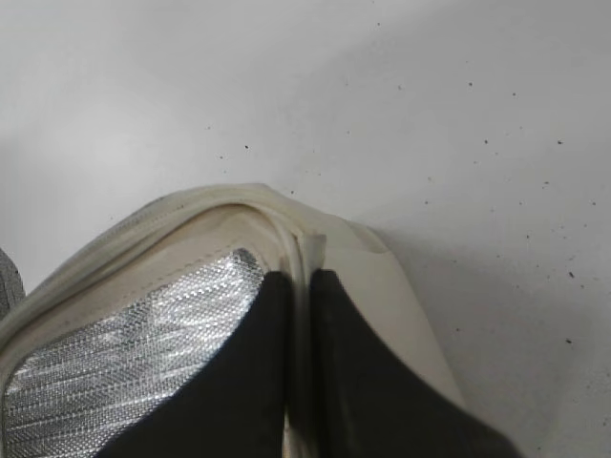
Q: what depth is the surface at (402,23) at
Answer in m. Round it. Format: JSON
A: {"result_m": 0.24}
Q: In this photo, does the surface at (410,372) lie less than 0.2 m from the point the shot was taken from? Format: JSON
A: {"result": true}
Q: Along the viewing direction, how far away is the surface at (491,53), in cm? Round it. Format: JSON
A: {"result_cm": 22}
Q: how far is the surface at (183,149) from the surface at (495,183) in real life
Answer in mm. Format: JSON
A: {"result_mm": 178}
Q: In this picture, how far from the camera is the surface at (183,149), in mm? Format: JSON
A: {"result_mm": 287}
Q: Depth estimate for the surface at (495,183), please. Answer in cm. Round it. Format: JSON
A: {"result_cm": 21}
